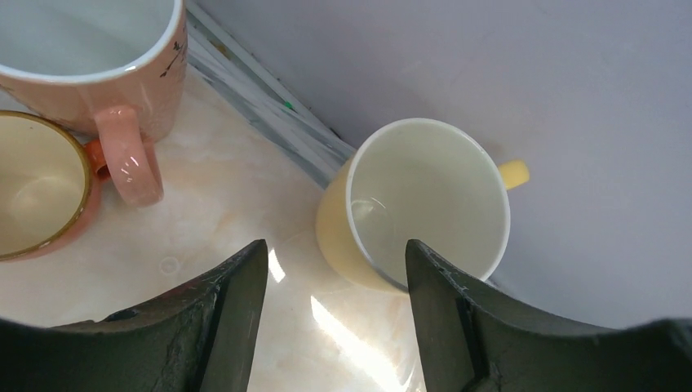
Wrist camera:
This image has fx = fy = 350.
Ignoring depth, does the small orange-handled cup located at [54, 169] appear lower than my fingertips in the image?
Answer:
no
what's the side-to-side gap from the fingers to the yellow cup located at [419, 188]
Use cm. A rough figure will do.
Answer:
right by 5 cm
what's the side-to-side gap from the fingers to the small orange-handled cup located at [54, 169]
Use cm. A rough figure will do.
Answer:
left by 15 cm
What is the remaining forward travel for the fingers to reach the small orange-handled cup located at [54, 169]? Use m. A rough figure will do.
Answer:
0.05 m
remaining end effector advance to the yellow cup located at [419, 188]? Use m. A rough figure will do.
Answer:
0.06 m
